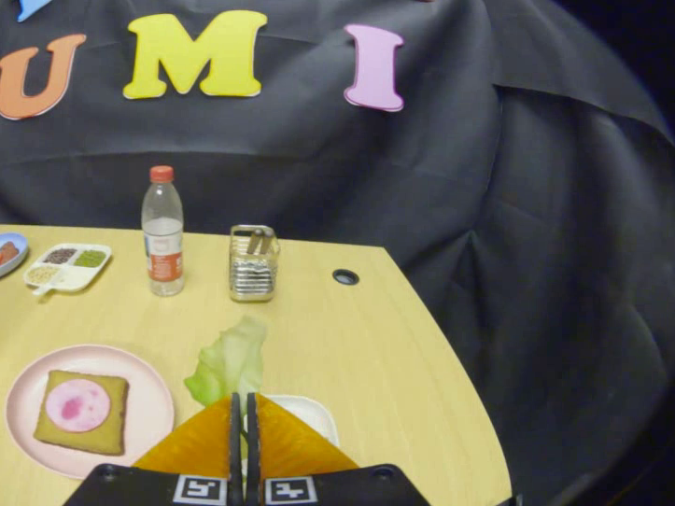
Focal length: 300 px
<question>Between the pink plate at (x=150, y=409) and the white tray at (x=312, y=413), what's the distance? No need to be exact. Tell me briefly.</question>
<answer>I'd say 18 centimeters.</answer>
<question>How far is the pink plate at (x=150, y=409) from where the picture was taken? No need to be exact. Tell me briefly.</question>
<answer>23 centimeters from the camera.</answer>
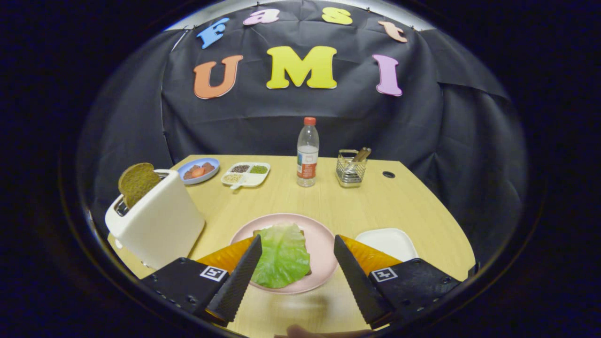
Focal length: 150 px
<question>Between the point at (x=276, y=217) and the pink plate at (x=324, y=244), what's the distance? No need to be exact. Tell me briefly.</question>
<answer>I'd say 12 centimeters.</answer>
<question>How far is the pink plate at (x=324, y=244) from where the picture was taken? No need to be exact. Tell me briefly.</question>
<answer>26 centimeters from the camera.</answer>
